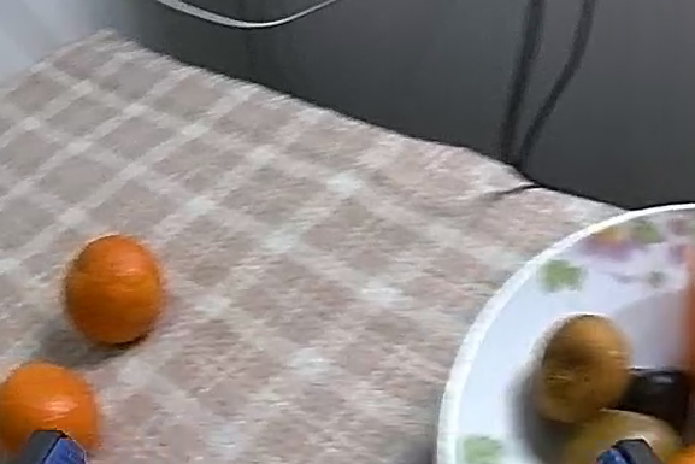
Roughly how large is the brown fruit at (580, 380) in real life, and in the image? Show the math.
True size: about 2.9 cm
Edge pixels: (568, 424), (599, 317)
Size in pixels = sqrt((599 - 568)^2 + (424 - 317)^2) = 111 px
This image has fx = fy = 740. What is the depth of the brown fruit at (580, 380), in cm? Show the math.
Depth = focal length * true size / size in pixels = 740 * 2.9 / 111 = 19.3 cm
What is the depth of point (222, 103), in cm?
37.2
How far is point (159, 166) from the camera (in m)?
0.34
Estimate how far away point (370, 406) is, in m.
0.23
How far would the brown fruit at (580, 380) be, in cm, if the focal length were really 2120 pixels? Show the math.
Depth = focal length * true size / size in pixels = 2120 * 2.9 / 111 = 55.4 cm
